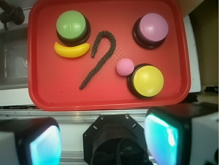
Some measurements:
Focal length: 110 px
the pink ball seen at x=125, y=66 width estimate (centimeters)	4.3
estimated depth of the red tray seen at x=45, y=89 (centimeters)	28.5
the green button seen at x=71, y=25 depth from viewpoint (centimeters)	24.9
